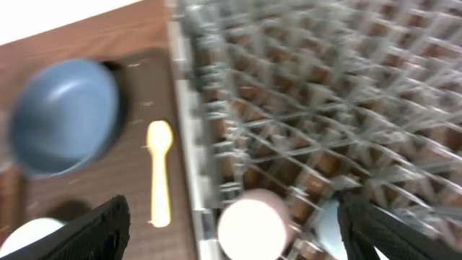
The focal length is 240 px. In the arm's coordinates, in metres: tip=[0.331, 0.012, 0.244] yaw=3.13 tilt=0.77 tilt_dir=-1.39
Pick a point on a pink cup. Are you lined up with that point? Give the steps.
Pink cup: at (252, 224)
Spot straight below the gripper: (254, 210)
Offset right in the picture ≈ -0.002 m
Offset up in the picture ≈ -0.012 m
Picture right, in the arm's axes = (cos(yaw), sin(yaw)) = (cos(3.13), sin(3.13)) = (-1.000, 0.012)
Picture up, in the arm's axes = (-sin(yaw), cos(yaw)) = (-0.012, -1.000)
Move = offset right * picture right + offset up * picture up = -0.002 * (-1.000, 0.012) + (-0.012) * (-0.012, -1.000) = (0.002, 0.012) m
Target = tip + move = (0.331, 0.012) + (0.002, 0.012) = (0.333, 0.024) m
Distance to move = sqrt(0.002^2 + 0.012^2) = 0.012 m
Lined up (within 0.02 m)? 0.012 < 0.02, so yes
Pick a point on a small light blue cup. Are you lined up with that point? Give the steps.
Small light blue cup: at (328, 227)
Spot straight below the gripper: (254, 210)
Offset right in the picture ≈ 0.082 m
Offset up in the picture ≈ -0.022 m
Picture right, in the arm's axes = (cos(yaw), sin(yaw)) = (cos(3.13), sin(3.13)) = (-1.000, 0.012)
Picture up, in the arm's axes = (-sin(yaw), cos(yaw)) = (-0.012, -1.000)
Move = offset right * picture right + offset up * picture up = 0.082 * (-1.000, 0.012) + (-0.022) * (-0.012, -1.000) = (-0.082, 0.023) m
Target = tip + move = (0.331, 0.012) + (-0.082, 0.023) = (0.249, 0.035) m
Distance to move = sqrt((-0.082)^2 + 0.023^2) = 0.085 m
Lined up (within 0.02 m)? 0.085 >= 0.02, so no
